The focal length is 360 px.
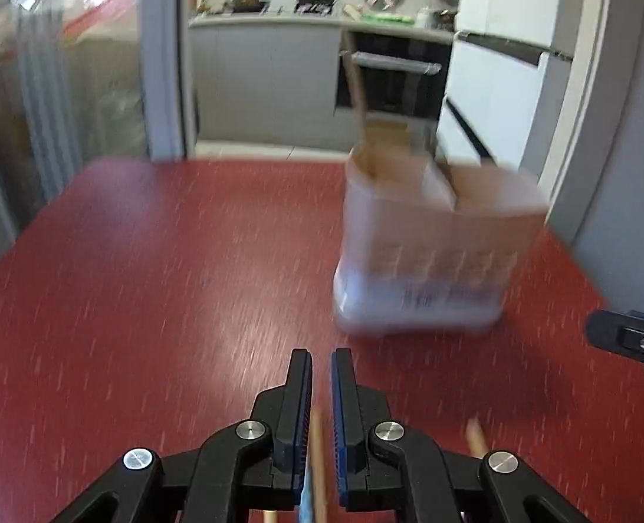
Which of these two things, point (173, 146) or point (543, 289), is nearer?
point (543, 289)

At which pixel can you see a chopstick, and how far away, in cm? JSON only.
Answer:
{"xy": [318, 453], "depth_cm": 21.7}

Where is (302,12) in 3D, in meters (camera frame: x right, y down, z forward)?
(-0.113, -1.449, 1.764)

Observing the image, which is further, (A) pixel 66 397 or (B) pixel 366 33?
(B) pixel 366 33

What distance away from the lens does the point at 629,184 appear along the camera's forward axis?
0.425 m

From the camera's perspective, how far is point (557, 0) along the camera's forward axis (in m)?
0.397

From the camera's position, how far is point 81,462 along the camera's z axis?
18.3 centimetres

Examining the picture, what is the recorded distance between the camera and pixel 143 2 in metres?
0.423

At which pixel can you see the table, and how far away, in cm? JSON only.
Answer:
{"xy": [143, 305], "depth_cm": 30.8}

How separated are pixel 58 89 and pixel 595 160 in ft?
3.279

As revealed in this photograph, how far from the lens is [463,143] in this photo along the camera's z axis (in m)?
1.023

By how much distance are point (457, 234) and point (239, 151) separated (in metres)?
1.921

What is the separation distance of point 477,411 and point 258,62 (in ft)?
6.538

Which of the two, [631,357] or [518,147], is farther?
[518,147]

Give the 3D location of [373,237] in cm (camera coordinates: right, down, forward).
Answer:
(3.5, -1.6, 24.2)

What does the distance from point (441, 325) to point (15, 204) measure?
1.146 meters

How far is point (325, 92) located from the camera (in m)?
1.835

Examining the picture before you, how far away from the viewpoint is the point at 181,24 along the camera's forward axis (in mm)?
473

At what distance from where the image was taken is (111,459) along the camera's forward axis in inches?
7.54
